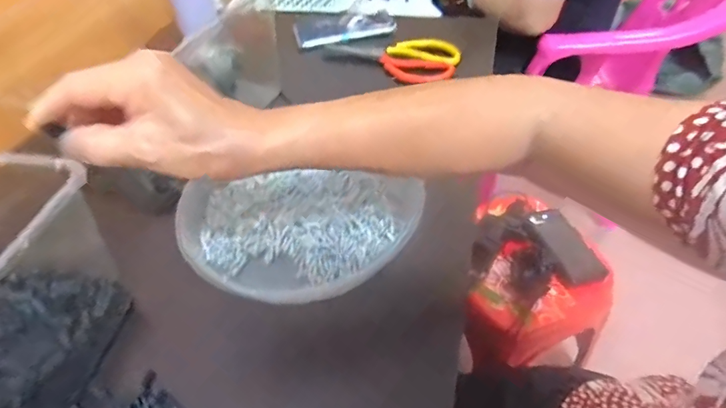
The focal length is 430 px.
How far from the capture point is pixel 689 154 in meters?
0.203

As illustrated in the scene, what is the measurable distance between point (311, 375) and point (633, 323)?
965 mm

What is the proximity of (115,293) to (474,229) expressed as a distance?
583 millimetres

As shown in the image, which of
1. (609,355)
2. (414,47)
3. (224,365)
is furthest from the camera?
(609,355)

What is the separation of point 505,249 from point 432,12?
61.5cm

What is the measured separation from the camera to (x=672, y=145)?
211 millimetres

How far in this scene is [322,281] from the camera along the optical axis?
38.2cm

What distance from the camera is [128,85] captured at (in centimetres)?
22.3

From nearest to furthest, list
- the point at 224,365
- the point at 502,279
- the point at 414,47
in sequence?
the point at 224,365, the point at 414,47, the point at 502,279

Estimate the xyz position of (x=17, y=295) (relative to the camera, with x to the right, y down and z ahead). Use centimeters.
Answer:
(-29.9, 7.9, 37.1)

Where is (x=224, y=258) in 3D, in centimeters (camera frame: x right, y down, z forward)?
(-13.2, 5.2, 40.9)

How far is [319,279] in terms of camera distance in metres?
0.384

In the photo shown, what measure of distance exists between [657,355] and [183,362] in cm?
119.2

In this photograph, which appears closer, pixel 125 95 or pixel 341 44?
pixel 125 95

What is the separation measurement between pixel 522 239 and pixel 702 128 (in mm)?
593

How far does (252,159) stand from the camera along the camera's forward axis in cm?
25.6

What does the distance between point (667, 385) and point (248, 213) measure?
44.0cm

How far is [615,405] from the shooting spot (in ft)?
1.310

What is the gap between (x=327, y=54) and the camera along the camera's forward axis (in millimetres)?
688

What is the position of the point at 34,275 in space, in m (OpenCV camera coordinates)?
(-0.293, 0.063, 0.383)

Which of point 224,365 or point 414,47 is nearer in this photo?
point 224,365

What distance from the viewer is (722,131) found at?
0.196 meters
